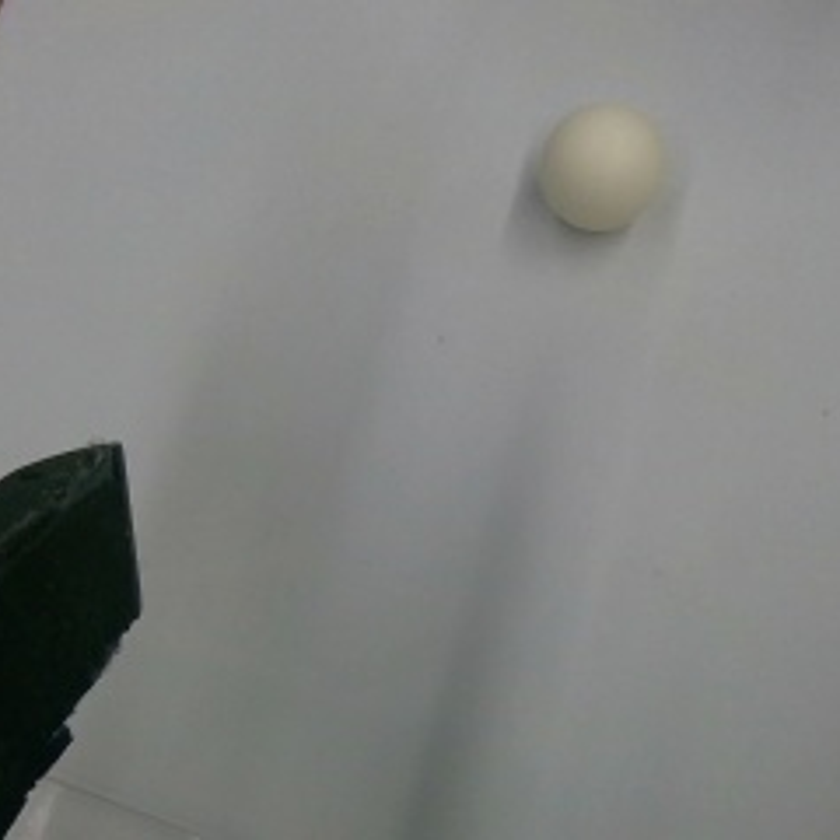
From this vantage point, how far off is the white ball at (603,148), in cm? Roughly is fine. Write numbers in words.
Twenty-four centimetres

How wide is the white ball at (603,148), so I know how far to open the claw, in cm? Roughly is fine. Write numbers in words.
Four centimetres

